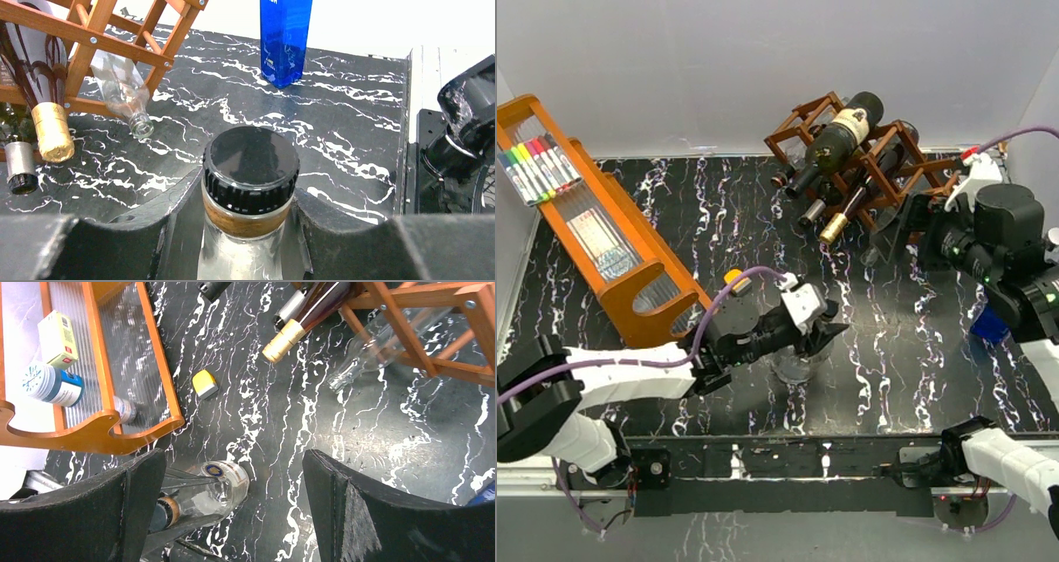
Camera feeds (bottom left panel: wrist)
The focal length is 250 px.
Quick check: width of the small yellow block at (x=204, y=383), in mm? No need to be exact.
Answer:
approximately 48 mm
